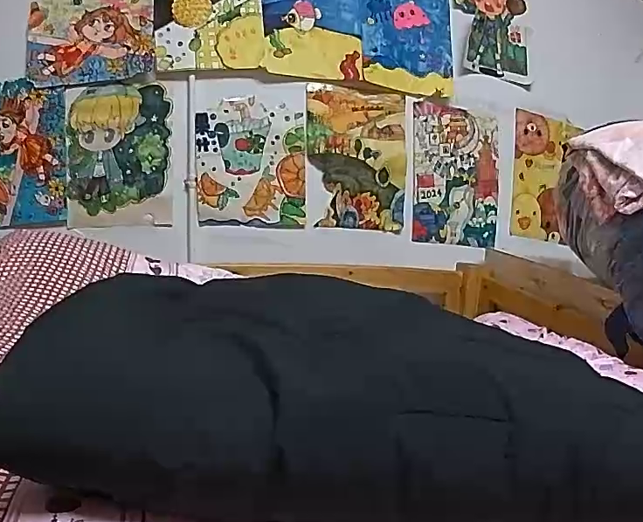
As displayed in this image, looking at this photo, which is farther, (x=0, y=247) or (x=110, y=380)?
(x=0, y=247)

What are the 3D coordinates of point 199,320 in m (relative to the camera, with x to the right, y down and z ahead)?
(-0.069, 0.034, 0.301)

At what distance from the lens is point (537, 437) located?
269 millimetres

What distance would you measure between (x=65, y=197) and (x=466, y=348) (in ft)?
3.58

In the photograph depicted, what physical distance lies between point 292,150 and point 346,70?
24.5 centimetres

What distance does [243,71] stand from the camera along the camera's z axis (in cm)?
120.5

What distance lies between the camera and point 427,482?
0.814 feet

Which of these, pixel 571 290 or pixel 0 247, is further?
pixel 571 290

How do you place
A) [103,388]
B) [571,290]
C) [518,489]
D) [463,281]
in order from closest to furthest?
1. [103,388]
2. [518,489]
3. [571,290]
4. [463,281]

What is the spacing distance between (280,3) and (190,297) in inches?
42.35

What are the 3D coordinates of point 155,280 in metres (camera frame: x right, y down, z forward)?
(-0.117, 0.012, 0.372)

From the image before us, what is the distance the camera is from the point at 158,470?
8.52 inches

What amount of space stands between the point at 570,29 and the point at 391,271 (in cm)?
93.7

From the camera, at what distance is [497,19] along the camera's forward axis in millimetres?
1314

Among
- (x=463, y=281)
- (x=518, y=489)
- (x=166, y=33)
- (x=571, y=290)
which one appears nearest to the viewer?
(x=518, y=489)

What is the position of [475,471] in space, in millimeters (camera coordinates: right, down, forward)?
(82, 102, 254)

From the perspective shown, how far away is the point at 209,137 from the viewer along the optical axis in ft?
3.97

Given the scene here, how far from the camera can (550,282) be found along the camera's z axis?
42.42 inches

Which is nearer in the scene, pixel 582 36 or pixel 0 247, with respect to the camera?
pixel 0 247

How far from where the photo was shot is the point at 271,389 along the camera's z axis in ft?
0.83

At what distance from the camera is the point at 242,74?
120.5 centimetres

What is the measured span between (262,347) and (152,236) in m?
1.00

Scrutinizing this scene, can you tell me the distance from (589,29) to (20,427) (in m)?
1.71
